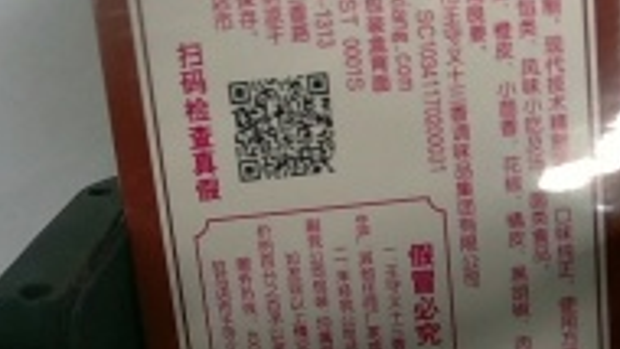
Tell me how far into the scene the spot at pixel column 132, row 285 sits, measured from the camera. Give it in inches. 3.1 inches
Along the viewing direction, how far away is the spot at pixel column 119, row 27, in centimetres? 7.2 centimetres
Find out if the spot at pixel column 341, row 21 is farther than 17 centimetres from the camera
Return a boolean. False
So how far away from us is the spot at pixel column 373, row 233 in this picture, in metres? 0.076 metres
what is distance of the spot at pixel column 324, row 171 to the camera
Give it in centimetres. 7.5 centimetres
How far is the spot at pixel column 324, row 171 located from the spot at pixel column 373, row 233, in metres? 0.009 metres
